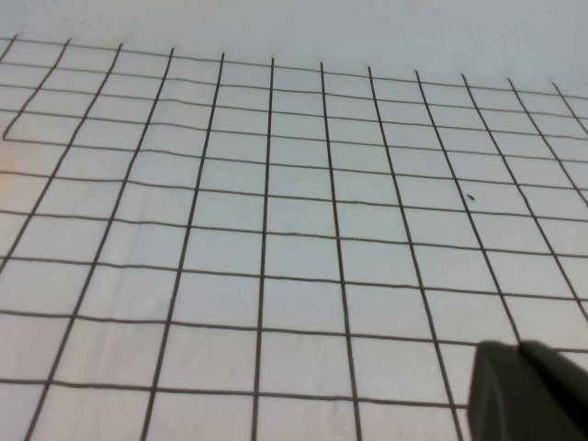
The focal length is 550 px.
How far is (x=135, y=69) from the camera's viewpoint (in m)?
0.539

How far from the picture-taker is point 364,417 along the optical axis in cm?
30.4

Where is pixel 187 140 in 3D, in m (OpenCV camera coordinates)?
(-0.082, -0.072, 0.462)

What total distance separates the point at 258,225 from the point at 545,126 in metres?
0.339

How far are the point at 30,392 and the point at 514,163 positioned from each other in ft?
1.376

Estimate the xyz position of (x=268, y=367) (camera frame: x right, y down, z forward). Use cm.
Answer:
(-1.0, 8.0, 31.7)

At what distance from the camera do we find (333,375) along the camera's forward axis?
1.044ft

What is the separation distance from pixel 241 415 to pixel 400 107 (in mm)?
361

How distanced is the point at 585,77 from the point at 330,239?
0.421 m

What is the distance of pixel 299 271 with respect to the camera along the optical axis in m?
0.369

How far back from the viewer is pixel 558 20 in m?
0.577

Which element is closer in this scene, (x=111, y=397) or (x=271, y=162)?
(x=111, y=397)

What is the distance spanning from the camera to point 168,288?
1.140 feet

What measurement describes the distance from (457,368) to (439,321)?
3.4 cm

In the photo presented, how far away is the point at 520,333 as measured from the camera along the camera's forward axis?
35.8 centimetres

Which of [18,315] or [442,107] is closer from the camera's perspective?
[18,315]

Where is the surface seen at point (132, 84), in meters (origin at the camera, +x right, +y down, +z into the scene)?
(-0.143, -0.133, 0.518)

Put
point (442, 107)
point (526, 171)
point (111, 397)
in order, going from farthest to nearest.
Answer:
1. point (442, 107)
2. point (526, 171)
3. point (111, 397)

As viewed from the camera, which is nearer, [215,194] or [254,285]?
[254,285]

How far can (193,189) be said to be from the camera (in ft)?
1.364

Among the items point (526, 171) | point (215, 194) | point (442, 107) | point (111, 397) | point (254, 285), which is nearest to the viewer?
point (111, 397)

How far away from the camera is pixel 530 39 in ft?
1.941

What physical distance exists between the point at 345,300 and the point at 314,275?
0.027m
